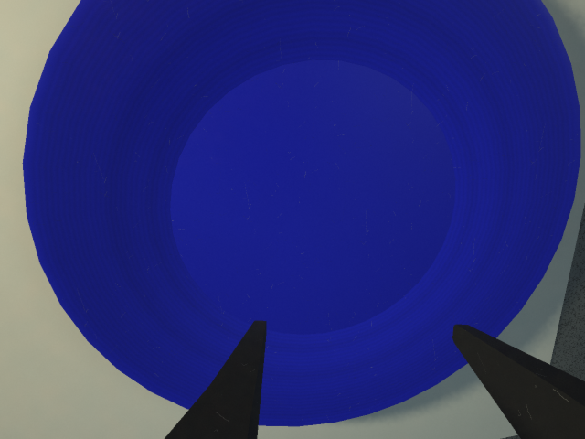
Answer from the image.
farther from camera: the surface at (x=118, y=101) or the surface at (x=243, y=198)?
the surface at (x=243, y=198)
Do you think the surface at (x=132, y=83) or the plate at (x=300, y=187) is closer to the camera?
the surface at (x=132, y=83)
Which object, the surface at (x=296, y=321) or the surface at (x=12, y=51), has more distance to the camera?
the surface at (x=296, y=321)
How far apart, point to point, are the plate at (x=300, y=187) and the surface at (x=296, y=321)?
8 centimeters
